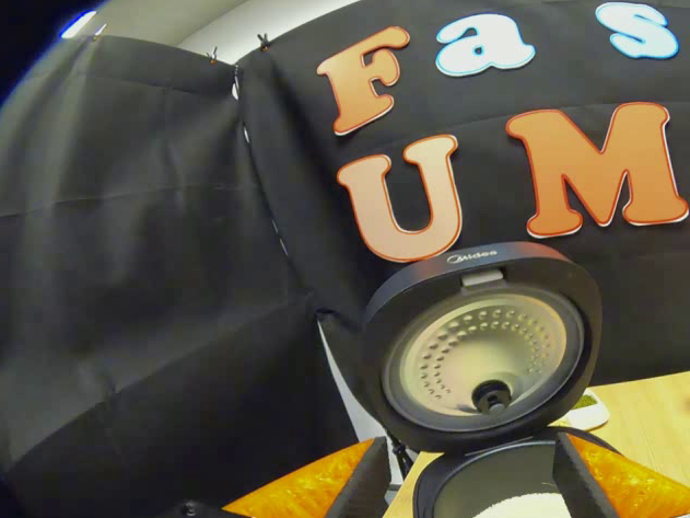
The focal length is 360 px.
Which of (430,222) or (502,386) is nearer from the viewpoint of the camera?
(502,386)

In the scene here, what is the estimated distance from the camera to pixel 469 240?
30.18 inches

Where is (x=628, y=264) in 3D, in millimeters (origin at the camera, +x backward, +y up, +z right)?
(-546, 4, 574)

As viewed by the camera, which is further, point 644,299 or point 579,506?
point 644,299

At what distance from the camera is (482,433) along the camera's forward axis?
0.326 metres

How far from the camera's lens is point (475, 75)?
696 millimetres

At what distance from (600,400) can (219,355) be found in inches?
33.64

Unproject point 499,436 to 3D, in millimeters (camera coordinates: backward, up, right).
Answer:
(-322, -231, 164)

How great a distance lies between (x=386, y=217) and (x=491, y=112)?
393mm

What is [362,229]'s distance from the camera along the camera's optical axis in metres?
0.939

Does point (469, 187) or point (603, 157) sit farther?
point (469, 187)

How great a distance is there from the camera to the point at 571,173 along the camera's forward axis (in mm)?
594

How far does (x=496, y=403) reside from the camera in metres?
0.312

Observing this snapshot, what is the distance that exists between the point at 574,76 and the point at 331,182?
0.703m

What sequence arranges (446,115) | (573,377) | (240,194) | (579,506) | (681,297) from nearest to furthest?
(579,506)
(573,377)
(681,297)
(446,115)
(240,194)

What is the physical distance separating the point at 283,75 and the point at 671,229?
121.2 centimetres

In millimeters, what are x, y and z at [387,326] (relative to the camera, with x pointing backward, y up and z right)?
(-284, -64, 34)

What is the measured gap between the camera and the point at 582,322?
262mm

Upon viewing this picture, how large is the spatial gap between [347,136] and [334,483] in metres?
0.951

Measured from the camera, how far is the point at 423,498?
0.972 feet

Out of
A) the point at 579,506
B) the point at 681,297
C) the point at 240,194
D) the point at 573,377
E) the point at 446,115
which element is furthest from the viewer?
the point at 240,194

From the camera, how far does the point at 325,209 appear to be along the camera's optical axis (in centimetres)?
102.1

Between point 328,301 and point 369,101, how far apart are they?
0.661 meters
